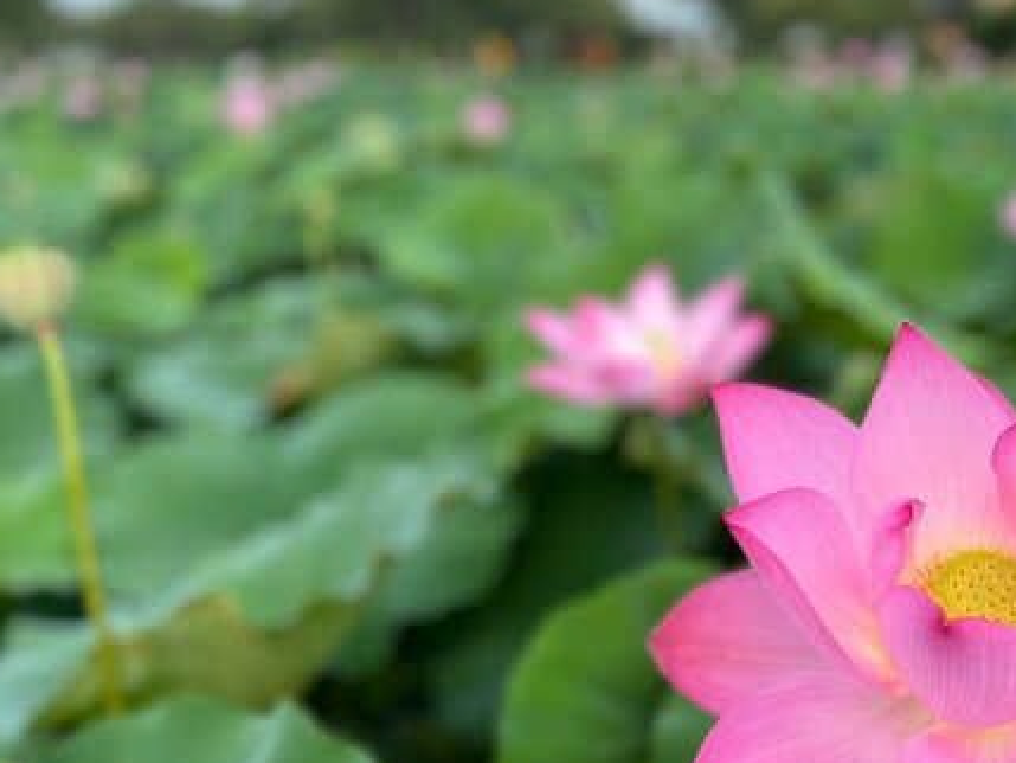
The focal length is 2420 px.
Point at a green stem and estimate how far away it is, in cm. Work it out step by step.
Pixel: (79, 517)
Opposite edges: (46, 323), (117, 712)
Span in pixels = sqrt((117 - 46)^2 + (712 - 323)^2) = 395 px
Physical span: about 29.4 cm
Depth = focal length * physical span / span in pixels = 2420 * 29.4 / 395 = 180.1 cm
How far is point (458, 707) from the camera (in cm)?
211.6
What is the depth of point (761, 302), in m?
2.81
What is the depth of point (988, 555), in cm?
137.4
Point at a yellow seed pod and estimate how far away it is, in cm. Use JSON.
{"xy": [27, 285], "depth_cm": 181.4}
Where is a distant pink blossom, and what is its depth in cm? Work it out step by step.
Pixel: (647, 344)
Opposite edges: (529, 373), (770, 328)
Span in pixels = sqrt((770 - 529)^2 + (373 - 328)^2) = 245 px
Physical span: about 22.9 cm
Depth = focal length * physical span / span in pixels = 2420 * 22.9 / 245 = 226.2 cm
